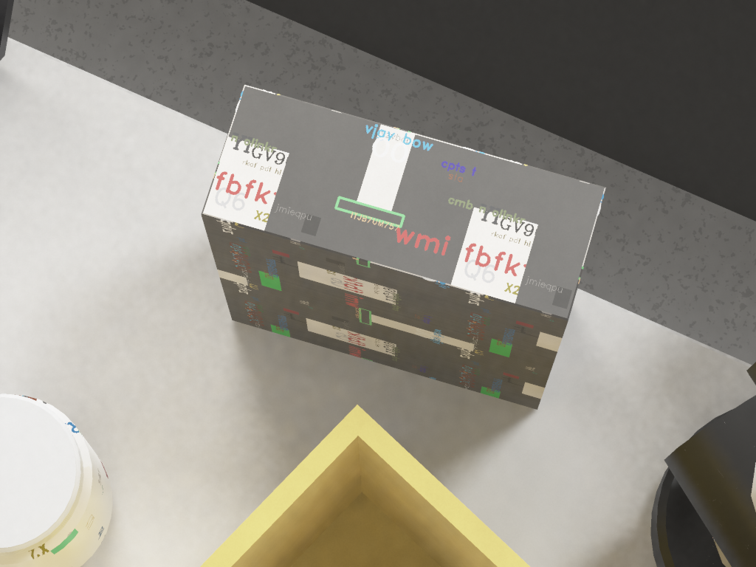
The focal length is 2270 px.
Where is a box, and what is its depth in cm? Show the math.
Pixel: (397, 245)
Endpoints: (208, 194), (573, 299)
Size in pixels = √((573 − 208)² + (299 − 194)²) = 380 px
Physical size ≈ 16.6 cm
Depth = focal length × physical size ÷ size in pixels = 2270 × 16.6 ÷ 380 = 99.2 cm
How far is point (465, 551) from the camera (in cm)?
104.1
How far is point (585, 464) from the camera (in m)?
1.179
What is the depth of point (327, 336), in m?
1.165
